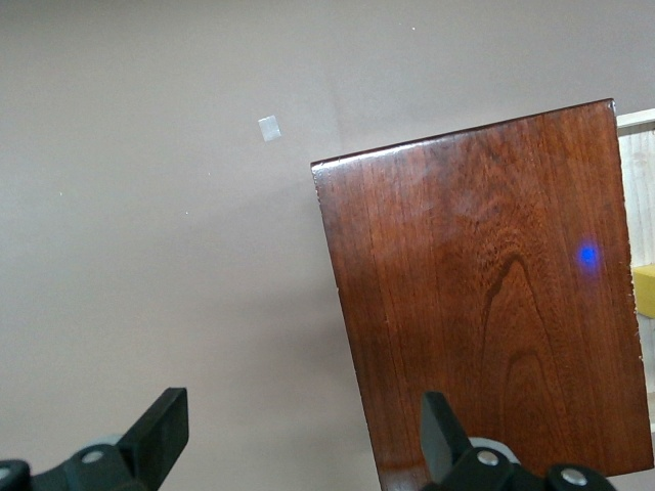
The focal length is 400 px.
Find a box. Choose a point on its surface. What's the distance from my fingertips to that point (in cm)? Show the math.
Where the fingertips would meet: pixel (305, 399), depth: about 16.4 cm
Box: pixel (491, 298), depth: about 35.0 cm
Forward = object depth - fingertip depth = 35.0 - 16.4 = 18.6 cm
Right of the fingertips: about 15.3 cm
Down from the fingertips: about -2.0 cm
Distance = sqrt(forward^2 + right^2 + down^2) = sqrt(18.6^2 + 15.3^2 + (-2.0)^2) = 24.2 cm
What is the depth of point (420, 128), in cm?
53.1
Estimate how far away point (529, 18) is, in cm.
50.5
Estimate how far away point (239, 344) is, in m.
0.586
